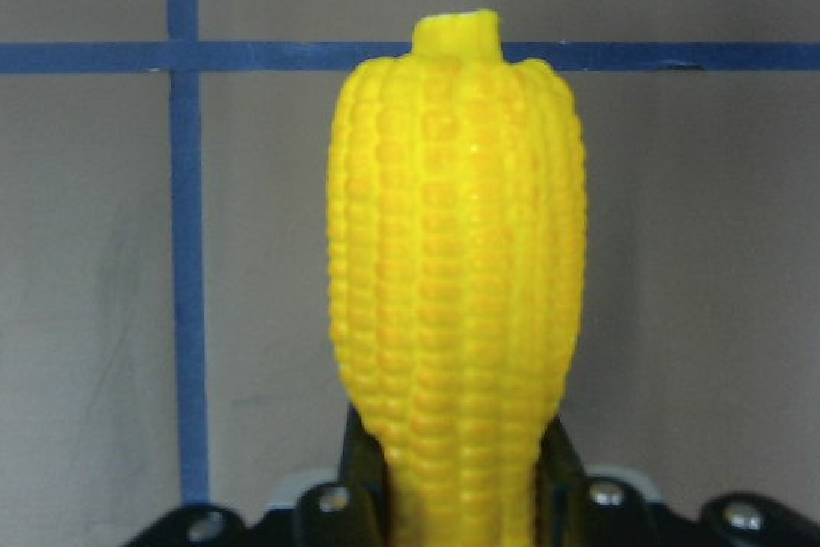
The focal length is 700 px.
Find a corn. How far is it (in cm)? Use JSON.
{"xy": [456, 168], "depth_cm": 12.1}
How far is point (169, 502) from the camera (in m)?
0.241
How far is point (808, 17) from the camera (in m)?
0.252
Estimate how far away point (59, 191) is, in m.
0.232
